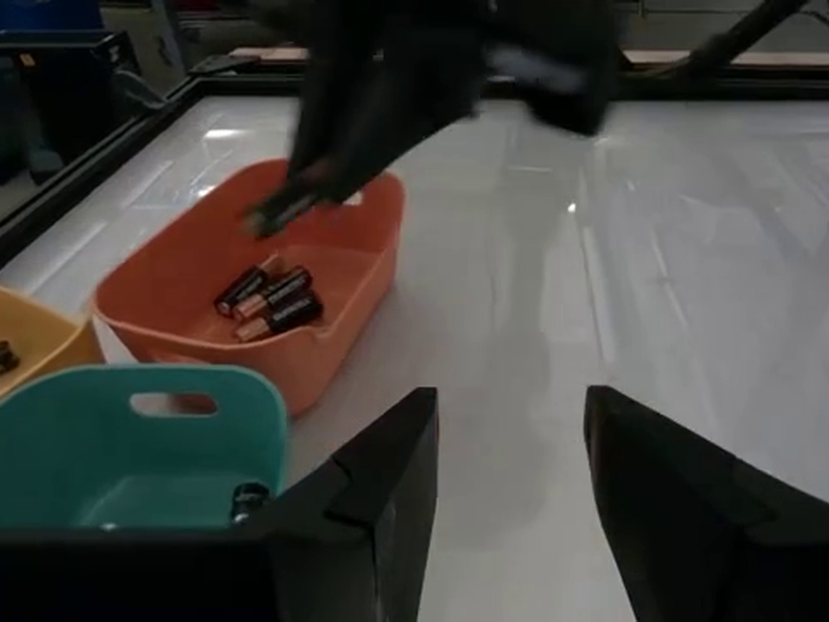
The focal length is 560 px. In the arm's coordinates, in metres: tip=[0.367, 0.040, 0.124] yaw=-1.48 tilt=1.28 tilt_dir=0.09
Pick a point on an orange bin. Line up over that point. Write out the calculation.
Orange bin: at (154, 296)
Where the gripper would land: below the image
Error right in the image ≈ -0.158 m
Error up in the image ≈ 0.147 m
Image right, in the arm's axes = (cos(yaw), sin(yaw)) = (cos(-1.48), sin(-1.48)) = (0.091, -0.996)
Image up, in the arm's axes = (-sin(yaw), cos(yaw)) = (0.996, 0.091)
Move = error right * image right + error up * image up = -0.158 * (0.091, -0.996) + 0.147 * (0.996, 0.091) = (0.132, 0.171) m
Goal = tip + move = (0.367, 0.040) + (0.132, 0.171) = (0.499, 0.211) m
Distance to move = sqrt(0.132^2 + 0.171^2) = 0.216 m
Already lined up (within 0.02 m)? 0.216 >= 0.02, so no
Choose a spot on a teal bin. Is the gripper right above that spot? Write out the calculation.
Teal bin: at (66, 460)
Where the gripper would land: below the image
Error right in the image ≈ -0.157 m
Error up in the image ≈ 0.056 m
Image right, in the arm's axes = (cos(yaw), sin(yaw)) = (cos(-1.48), sin(-1.48)) = (0.091, -0.996)
Image up, in the arm's axes = (-sin(yaw), cos(yaw)) = (0.996, 0.091)
Move = error right * image right + error up * image up = -0.157 * (0.091, -0.996) + 0.056 * (0.996, 0.091) = (0.041, 0.161) m
Goal = tip + move = (0.367, 0.040) + (0.041, 0.161) = (0.408, 0.201) m
Distance to move = sqrt(0.041^2 + 0.161^2) = 0.166 m
Lined up (within 0.02 m)? 0.166 >= 0.02, so no
